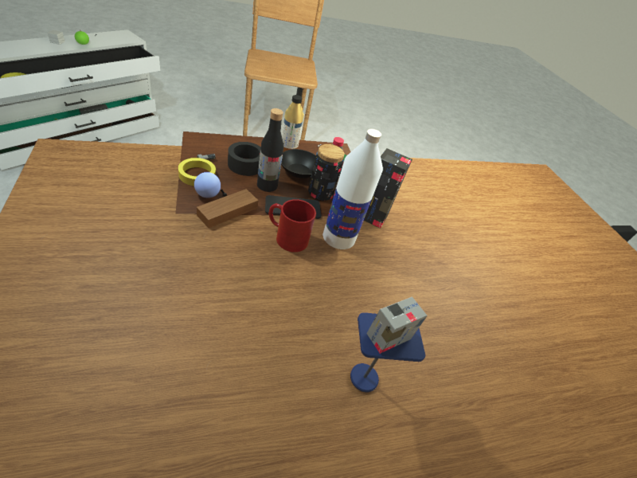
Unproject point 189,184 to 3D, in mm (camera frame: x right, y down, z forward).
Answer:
(-352, -148, 1029)

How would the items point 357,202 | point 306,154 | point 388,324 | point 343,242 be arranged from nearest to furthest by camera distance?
1. point 388,324
2. point 357,202
3. point 343,242
4. point 306,154

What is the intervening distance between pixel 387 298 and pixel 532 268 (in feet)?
1.59

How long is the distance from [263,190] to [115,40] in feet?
5.49

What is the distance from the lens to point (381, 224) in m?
1.05

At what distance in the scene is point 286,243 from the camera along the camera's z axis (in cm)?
91.5

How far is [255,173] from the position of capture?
43.89 inches

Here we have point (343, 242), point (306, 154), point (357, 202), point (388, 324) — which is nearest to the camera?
point (388, 324)

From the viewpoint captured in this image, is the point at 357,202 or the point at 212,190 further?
the point at 212,190

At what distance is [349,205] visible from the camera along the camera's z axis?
0.87 m

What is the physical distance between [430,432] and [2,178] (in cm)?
221.4

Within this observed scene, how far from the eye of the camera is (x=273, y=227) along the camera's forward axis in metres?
0.98

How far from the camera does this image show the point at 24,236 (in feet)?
2.65

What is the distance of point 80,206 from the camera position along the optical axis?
2.947 feet

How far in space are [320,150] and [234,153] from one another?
26.3 centimetres

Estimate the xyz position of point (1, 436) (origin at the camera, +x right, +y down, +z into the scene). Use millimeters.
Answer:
(-466, 290, 557)

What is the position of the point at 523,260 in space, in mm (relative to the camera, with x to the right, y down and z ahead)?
(591, 63, 1089)

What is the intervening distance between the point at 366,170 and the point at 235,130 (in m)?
2.01

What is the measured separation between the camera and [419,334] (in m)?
0.64

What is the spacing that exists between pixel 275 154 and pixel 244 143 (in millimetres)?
194

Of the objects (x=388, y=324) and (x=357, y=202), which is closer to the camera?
(x=388, y=324)

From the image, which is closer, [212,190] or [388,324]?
[388,324]

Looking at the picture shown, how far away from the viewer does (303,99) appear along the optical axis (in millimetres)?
2726
